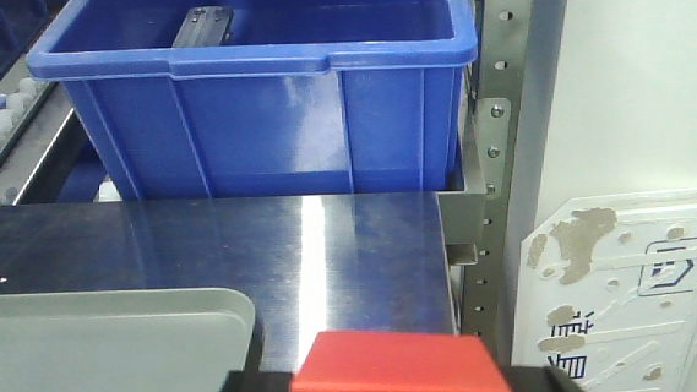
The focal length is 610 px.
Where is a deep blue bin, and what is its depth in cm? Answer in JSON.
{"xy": [331, 91], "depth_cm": 49.5}
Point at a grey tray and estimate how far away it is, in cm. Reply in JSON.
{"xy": [113, 375], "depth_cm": 39.7}
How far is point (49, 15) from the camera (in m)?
0.885
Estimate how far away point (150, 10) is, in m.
0.675
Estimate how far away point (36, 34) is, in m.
0.869
